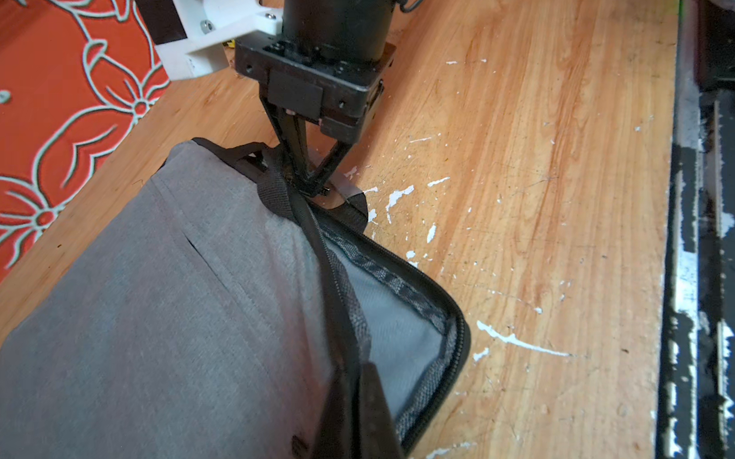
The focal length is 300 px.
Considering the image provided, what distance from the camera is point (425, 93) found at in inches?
12.43

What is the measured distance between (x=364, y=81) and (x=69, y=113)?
594mm

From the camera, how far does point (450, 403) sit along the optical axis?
7.53 inches

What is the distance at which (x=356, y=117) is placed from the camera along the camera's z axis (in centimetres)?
14.2

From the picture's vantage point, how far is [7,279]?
0.419 metres

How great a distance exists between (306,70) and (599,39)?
11.61 inches

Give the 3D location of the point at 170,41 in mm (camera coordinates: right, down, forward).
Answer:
(-121, -108, 170)

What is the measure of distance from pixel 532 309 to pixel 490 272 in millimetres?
32

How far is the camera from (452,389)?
19.4 centimetres

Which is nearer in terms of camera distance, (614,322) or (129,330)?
(614,322)

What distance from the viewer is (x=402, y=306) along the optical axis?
20.2 cm

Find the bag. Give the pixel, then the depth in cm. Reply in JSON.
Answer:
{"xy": [152, 321], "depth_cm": 21.9}

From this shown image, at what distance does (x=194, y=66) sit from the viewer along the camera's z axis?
180 mm

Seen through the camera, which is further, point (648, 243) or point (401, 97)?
point (401, 97)

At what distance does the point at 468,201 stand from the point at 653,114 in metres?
0.146

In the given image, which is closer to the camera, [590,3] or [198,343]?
[198,343]

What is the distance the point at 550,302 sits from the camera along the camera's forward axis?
0.199 m

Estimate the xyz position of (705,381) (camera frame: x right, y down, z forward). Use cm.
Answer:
(17.0, 7.1, 16.5)
